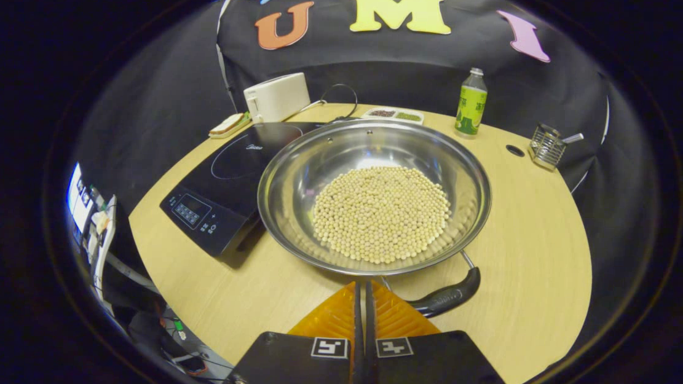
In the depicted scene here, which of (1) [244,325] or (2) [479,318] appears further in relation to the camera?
(1) [244,325]

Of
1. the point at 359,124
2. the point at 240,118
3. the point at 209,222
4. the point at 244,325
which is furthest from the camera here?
the point at 240,118

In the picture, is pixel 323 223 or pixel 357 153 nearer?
pixel 323 223

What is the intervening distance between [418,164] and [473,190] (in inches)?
4.04

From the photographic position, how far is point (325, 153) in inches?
11.59

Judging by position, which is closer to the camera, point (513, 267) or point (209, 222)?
point (513, 267)

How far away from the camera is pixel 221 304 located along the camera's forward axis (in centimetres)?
17.9

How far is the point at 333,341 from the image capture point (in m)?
0.060

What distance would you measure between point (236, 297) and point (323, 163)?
24.5 centimetres

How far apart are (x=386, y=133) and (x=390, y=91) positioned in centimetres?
48.1

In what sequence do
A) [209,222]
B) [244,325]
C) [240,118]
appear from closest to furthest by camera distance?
[244,325] < [209,222] < [240,118]

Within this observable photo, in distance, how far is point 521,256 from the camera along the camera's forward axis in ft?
0.546

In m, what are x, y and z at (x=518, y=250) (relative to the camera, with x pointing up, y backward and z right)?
(-0.086, -0.175, 0.239)

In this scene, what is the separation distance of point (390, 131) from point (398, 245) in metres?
0.194

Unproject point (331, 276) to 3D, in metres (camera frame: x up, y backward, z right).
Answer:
(-0.108, -0.203, -0.013)

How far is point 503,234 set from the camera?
20.1cm

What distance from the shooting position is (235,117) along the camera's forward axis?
634 millimetres

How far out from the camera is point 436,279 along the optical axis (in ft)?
0.586

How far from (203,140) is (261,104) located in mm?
554

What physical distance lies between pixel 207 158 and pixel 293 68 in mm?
614

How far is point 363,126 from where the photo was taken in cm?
29.3

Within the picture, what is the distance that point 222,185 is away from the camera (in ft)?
0.919

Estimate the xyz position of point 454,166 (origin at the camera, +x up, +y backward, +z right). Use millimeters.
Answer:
(42, -232, 149)
